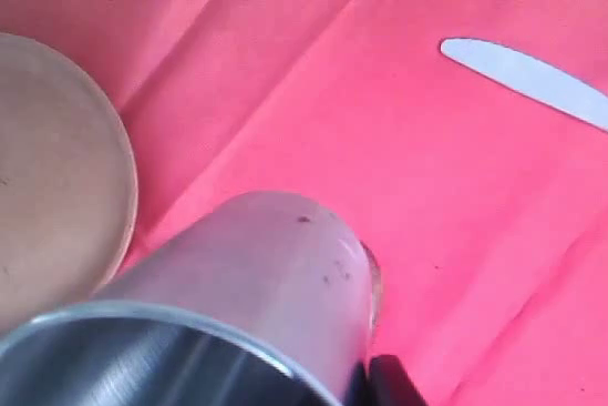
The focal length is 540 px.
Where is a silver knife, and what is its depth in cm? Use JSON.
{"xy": [555, 93], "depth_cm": 25.5}
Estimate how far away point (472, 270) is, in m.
0.26
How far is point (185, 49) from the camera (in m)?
0.27
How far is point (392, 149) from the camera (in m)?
0.26
